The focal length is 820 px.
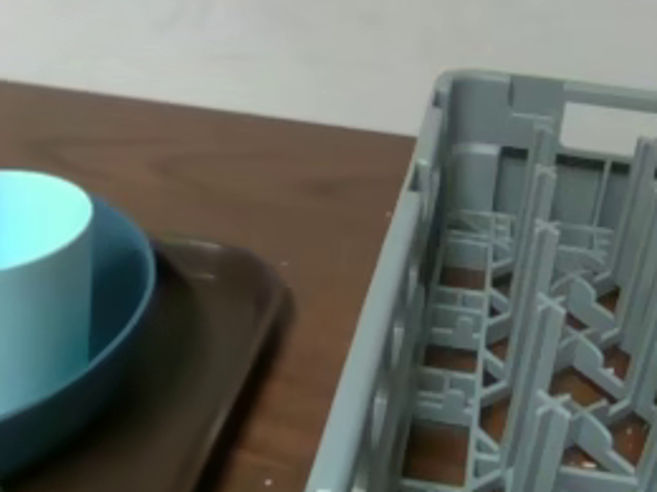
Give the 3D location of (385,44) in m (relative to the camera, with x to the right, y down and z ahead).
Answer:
(0.043, -0.146, 0.593)

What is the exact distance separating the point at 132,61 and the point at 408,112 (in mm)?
216

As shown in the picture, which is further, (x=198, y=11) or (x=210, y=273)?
(x=198, y=11)

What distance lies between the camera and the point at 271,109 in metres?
0.64

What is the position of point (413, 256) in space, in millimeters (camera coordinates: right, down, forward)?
(33, 4, 309)

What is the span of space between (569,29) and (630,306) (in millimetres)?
246

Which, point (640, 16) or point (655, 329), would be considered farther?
point (640, 16)

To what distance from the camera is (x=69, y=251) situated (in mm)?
294

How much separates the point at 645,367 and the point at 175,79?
43.7cm

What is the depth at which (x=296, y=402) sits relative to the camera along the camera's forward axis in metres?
0.36

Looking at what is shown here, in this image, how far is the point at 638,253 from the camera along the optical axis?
1.321 ft

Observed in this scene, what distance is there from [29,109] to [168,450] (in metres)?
0.38

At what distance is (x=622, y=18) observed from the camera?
54.6 centimetres

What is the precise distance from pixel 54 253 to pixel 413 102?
1.226ft

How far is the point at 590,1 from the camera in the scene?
54.6 centimetres

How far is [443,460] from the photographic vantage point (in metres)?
0.33

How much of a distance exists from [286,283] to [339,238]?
5.7 centimetres

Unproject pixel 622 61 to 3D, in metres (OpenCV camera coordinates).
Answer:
(0.207, -0.130, 0.559)

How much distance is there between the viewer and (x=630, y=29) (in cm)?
54.8

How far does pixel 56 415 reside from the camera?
0.30m

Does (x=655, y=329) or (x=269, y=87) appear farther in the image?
(x=269, y=87)

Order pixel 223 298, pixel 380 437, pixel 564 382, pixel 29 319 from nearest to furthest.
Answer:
pixel 380 437 → pixel 29 319 → pixel 564 382 → pixel 223 298

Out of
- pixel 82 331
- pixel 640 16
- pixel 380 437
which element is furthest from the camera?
pixel 640 16
